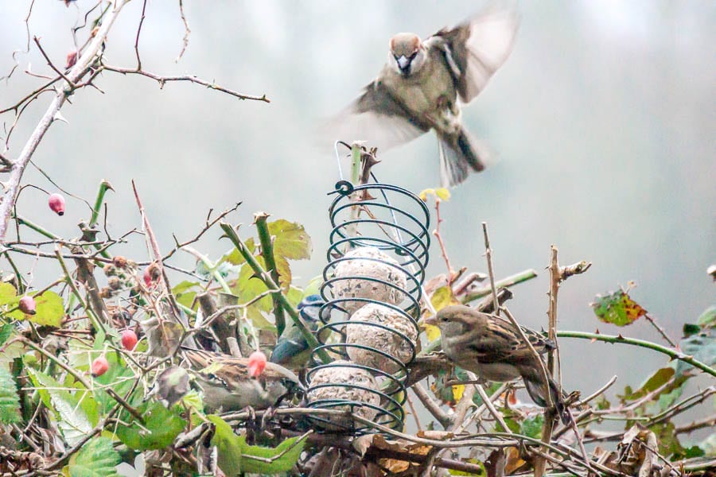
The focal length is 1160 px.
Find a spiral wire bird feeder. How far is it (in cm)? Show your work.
Pixel: (371, 304)
Opposite edges: (354, 433), (383, 185)
Size in the image = sqrt((383 - 354)^2 + (433 - 185)^2) = 250 px
Real size ≈ 18.4 cm
Distance = focal length * real size / size in the image = 1160 * 18.4 / 250 = 85.4 cm
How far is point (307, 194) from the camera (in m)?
1.250
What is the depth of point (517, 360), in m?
0.818
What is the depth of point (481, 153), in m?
1.159
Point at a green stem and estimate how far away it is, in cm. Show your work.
Pixel: (273, 286)
Opposite edges: (222, 221), (328, 361)
Size in the image = sqrt((328 - 222)^2 + (361 - 221)^2) = 176 px
Real size ≈ 12.1 cm
Distance = focal length * real size / size in the image = 1160 * 12.1 / 176 = 79.8 cm
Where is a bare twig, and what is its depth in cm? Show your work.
Pixel: (183, 79)
Opposite edges: (102, 66), (269, 99)
Size in the image = sqrt((269 - 102)^2 + (99 - 66)^2) = 170 px
Real size ≈ 11.9 cm
Distance = focal length * real size / size in the image = 1160 * 11.9 / 170 = 81.2 cm
